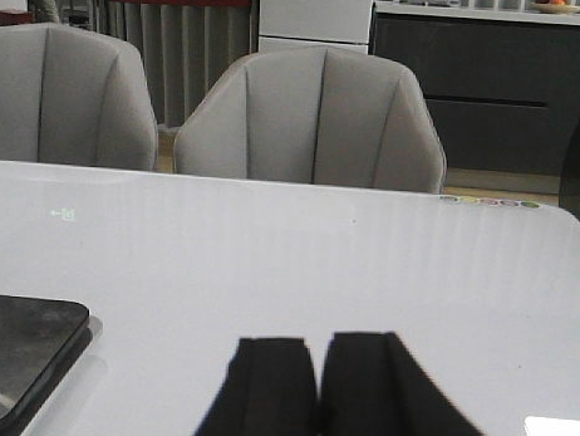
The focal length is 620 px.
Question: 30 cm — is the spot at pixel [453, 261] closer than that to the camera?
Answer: No.

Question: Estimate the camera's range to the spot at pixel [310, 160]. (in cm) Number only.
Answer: 120.1

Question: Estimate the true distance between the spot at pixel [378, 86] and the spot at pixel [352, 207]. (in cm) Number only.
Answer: 39.9

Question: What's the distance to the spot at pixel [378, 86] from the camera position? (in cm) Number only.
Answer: 113.7

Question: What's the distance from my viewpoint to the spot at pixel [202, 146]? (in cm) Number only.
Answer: 112.1

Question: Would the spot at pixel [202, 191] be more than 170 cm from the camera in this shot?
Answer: No.

